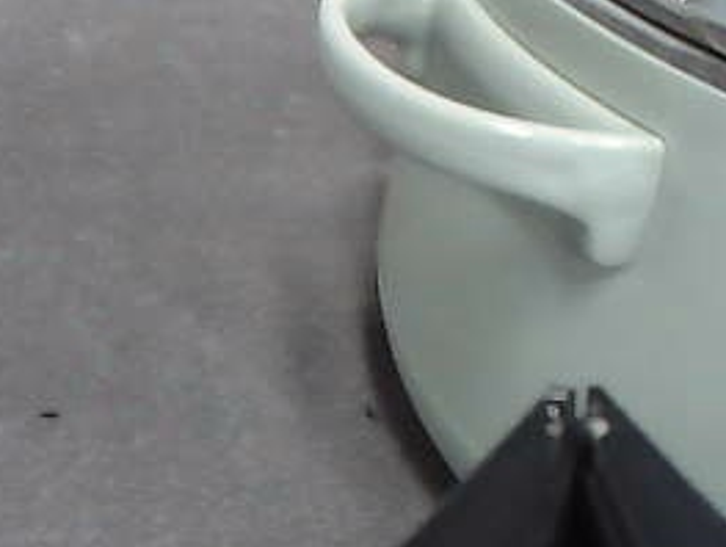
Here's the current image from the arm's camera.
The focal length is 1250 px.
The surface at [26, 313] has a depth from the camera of 33.8 cm.
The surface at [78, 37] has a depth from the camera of 46.1 cm.
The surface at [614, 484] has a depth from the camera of 10.6 cm.
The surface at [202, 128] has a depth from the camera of 42.0 cm.
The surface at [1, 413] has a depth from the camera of 30.9 cm.
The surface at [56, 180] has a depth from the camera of 38.8 cm.
